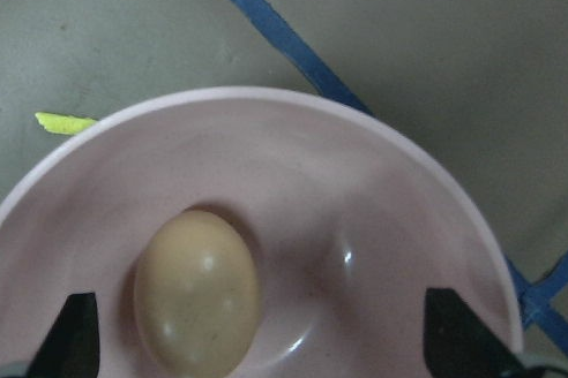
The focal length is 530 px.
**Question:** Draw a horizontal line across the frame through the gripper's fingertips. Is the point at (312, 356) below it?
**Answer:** Yes.

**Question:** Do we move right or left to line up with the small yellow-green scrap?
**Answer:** In this image, the small yellow-green scrap sits on the gripper's left.

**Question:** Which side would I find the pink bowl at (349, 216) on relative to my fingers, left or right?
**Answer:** Measured against the claw, the pink bowl lies right.

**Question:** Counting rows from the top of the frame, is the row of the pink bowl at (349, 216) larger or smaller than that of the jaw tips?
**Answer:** The row number is smaller for the pink bowl at (349, 216).

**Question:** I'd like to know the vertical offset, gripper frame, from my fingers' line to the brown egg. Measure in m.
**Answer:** In the end effector frame, the vertical misalignment between the approach axis and the brown egg is 0.007 meters down.

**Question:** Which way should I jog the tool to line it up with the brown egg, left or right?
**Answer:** To reach the brown egg, the hand has to go left.

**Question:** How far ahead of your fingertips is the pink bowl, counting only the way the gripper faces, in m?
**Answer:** The gripper's remaining advance to be level with the pink bowl is 0.029 meters.

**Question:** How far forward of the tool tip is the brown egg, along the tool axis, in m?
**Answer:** Only counting the approach direction, the brown egg is forward of the fingertip plane by 0.012 meters.

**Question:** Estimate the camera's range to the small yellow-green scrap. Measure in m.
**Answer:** From the lens, the small yellow-green scrap is about 0.203 meters away.

